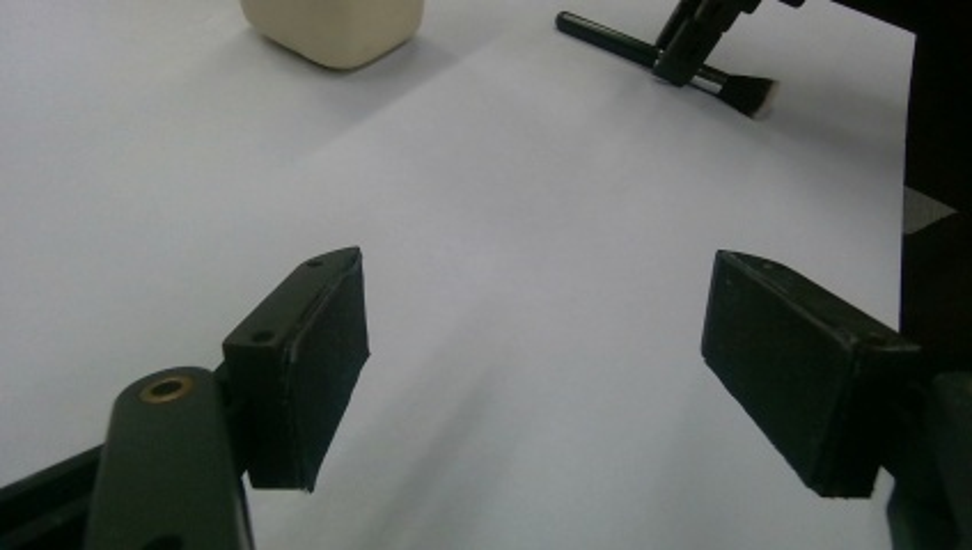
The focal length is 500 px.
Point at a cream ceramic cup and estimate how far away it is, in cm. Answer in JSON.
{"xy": [342, 33], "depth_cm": 24.3}
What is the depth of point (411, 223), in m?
0.21
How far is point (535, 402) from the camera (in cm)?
17.1
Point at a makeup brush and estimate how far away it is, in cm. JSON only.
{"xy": [748, 92], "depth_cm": 30.2}
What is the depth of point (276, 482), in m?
0.07
